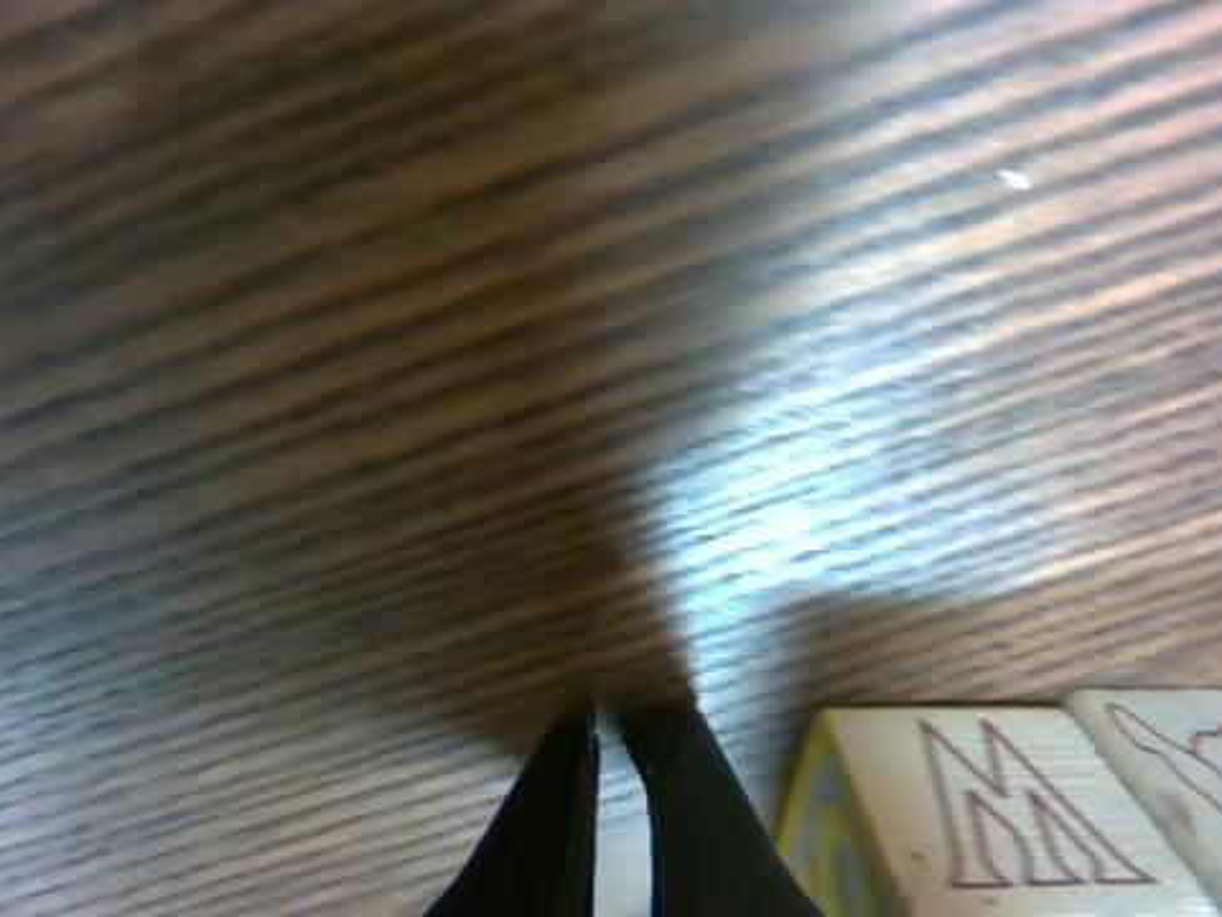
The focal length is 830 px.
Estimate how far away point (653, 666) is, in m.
0.091
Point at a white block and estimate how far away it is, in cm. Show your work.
Pixel: (966, 816)
Opposite edges: (787, 812), (1141, 812)
Span in the image = 1141 - 787 = 354 px
Actual span: about 3.7 cm
Distance from the camera = focal length * actual span / span in the image = 830 * 3.7 / 354 = 8.7 cm
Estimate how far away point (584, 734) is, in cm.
8.5
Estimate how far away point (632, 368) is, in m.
0.073
